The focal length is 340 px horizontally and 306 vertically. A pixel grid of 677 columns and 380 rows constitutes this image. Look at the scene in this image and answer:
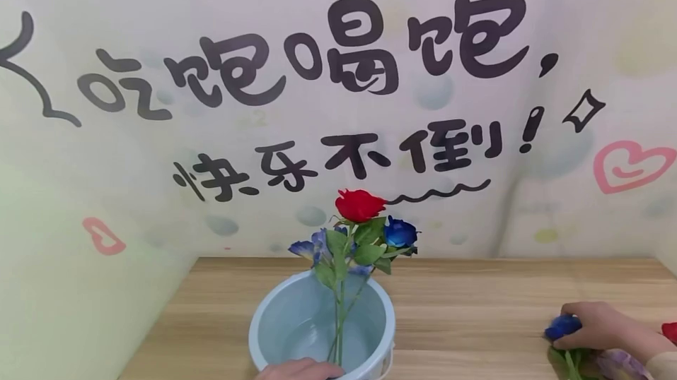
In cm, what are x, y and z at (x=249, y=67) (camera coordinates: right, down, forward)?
(-11.9, -18.3, 47.3)

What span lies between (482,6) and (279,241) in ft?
1.908

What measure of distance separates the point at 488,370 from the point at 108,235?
650mm

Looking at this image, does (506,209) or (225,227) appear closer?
(506,209)

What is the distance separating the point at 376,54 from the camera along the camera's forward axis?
446 millimetres

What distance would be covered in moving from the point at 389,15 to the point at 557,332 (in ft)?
1.916

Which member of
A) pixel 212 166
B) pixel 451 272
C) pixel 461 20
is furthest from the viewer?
pixel 451 272

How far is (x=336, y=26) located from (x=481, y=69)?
0.198 m

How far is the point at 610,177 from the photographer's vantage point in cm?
54.8

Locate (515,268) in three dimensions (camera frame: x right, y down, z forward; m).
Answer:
(0.372, 0.182, 0.676)

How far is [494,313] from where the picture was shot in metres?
0.589

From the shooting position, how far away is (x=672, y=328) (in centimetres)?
48.2

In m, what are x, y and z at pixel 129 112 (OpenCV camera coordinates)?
(-0.310, -0.127, 0.541)

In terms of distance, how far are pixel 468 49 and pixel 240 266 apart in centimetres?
67.8

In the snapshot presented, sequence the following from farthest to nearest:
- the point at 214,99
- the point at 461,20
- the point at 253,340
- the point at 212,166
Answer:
the point at 212,166 > the point at 214,99 > the point at 253,340 > the point at 461,20

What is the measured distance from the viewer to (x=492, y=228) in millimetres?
644

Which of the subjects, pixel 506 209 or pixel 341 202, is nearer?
pixel 341 202

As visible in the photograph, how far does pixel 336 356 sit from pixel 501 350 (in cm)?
27.4

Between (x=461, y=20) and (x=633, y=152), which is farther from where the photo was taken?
(x=633, y=152)

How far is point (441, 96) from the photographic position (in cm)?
46.4

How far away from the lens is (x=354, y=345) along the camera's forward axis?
560 millimetres

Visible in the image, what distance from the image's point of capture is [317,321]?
0.548 meters

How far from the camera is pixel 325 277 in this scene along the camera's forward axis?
0.505 metres
